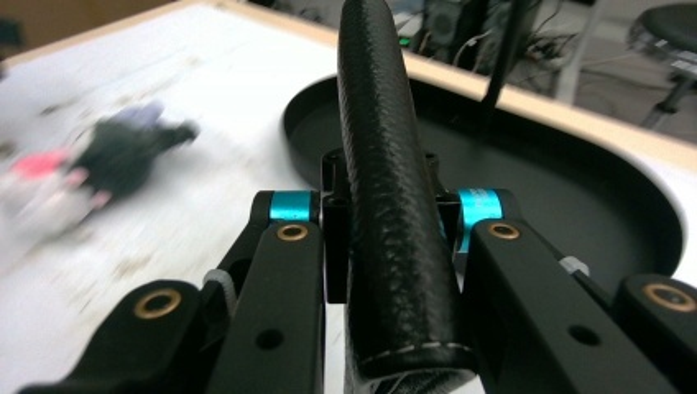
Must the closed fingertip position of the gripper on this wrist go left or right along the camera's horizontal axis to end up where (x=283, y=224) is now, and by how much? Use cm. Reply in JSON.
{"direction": "left", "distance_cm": 2.3}

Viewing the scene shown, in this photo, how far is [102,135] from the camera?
0.808 feet

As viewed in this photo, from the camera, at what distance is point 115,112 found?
0.364 metres

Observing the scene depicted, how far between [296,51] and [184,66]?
135 mm

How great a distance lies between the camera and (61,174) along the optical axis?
23.6 centimetres

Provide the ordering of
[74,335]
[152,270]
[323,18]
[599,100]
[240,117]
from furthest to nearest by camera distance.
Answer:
1. [323,18]
2. [599,100]
3. [240,117]
4. [152,270]
5. [74,335]

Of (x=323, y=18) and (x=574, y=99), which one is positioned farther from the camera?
(x=323, y=18)

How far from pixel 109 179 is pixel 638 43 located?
1021 mm

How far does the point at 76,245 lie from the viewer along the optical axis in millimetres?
250

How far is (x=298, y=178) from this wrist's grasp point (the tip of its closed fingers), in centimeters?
18.5

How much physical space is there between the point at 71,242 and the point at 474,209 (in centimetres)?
28.1

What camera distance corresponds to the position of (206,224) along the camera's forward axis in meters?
0.261

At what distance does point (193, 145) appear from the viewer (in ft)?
1.064

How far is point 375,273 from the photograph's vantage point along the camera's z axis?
7.3cm

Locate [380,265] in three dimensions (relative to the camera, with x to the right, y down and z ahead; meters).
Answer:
(0.007, 0.014, 0.073)

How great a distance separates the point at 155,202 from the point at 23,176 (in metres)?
0.078

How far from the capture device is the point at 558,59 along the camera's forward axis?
66.35 inches

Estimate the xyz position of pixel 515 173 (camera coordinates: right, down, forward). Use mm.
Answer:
(137, -19, 291)

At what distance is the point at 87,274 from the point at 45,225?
4.2 centimetres

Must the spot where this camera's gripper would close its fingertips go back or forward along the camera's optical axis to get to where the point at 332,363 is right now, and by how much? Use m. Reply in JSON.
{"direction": "forward", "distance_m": 0.081}

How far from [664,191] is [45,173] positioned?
40.5 centimetres

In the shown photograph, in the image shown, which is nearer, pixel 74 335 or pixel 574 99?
pixel 74 335

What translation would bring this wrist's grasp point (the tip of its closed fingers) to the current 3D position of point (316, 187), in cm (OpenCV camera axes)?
(-3.3, -1.3, 15.9)

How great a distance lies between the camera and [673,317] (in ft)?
0.180

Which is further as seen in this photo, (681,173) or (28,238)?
(681,173)

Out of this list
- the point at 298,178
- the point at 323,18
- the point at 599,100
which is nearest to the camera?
the point at 298,178

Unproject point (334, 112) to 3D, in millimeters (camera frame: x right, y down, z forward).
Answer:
(-13, -83, 352)
